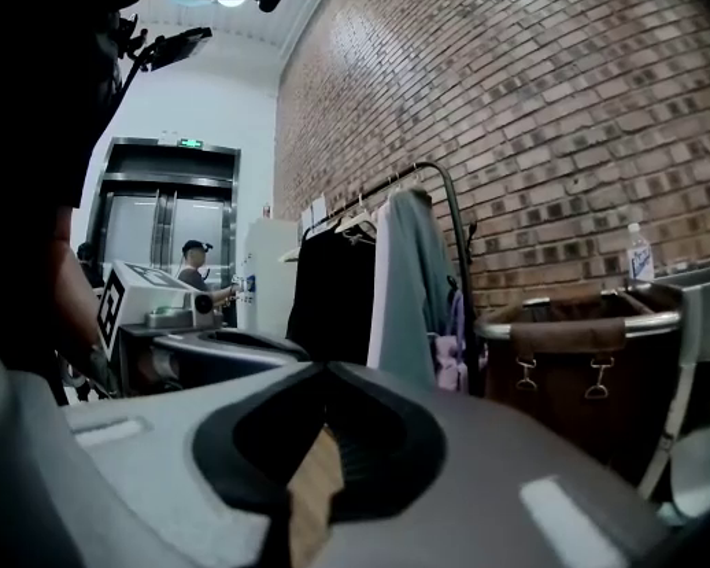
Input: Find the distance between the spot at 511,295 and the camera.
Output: 2.0 ft
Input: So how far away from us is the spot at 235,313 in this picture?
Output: 7.7 ft
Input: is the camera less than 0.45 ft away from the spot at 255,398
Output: yes
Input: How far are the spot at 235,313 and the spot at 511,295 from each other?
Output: 8.7 ft
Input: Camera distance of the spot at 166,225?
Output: 6.3 ft
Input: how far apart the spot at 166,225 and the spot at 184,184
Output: 2.0 ft
